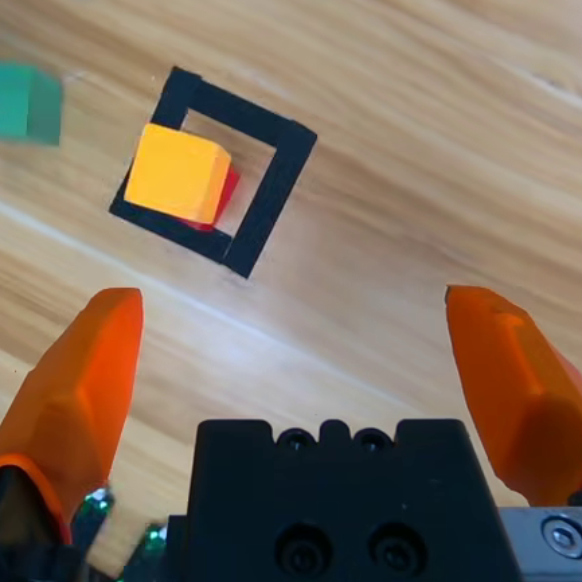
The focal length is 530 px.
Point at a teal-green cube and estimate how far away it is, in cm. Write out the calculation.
Position in the image: (12, 100)
Edge pixels: (9, 140), (17, 64)
Size in pixels = √((17 − 9)² + (140 − 64)²) = 76 px
Real size ≈ 4.4 cm
Distance from the camera = focal length × real size ÷ size in pixels = 530 × 4.4 ÷ 76 = 30.7 cm
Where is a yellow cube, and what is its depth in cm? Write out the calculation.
Position in the image: (180, 167)
Edge pixels: (166, 212), (190, 135)
Size in pixels = √((190 − 166)² + (212 − 135)²) = 81 px
Real size ≈ 3.9 cm
Distance from the camera = focal length × real size ÷ size in pixels = 530 × 3.9 ÷ 81 = 25.5 cm
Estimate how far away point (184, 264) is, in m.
0.344
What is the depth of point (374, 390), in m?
0.341
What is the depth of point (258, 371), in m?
0.346
